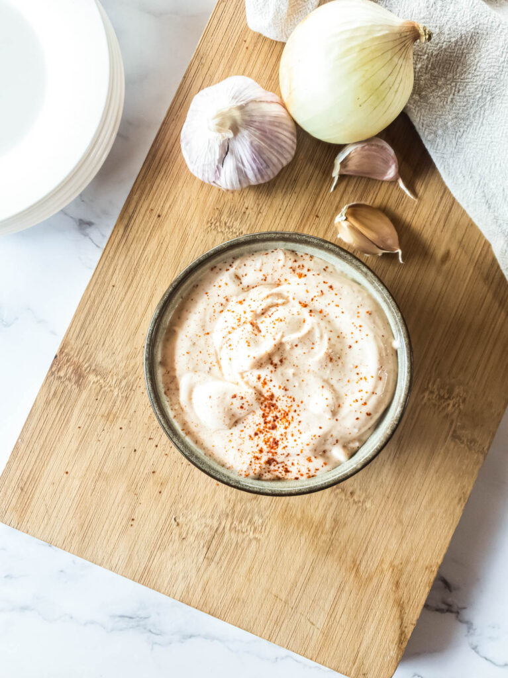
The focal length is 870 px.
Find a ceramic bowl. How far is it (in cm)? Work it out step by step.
Location: (340, 263)
Edge pixels: (171, 284), (391, 436)
Span in the image = √((391 − 171)² + (436 − 284)²) = 267 px
True span ≈ 12.5 cm
Depth = focal length × true span / span in the image = 870 × 12.5 / 267 = 40.7 cm
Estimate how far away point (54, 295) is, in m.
0.507
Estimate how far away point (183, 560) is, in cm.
46.5
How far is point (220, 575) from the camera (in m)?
0.463
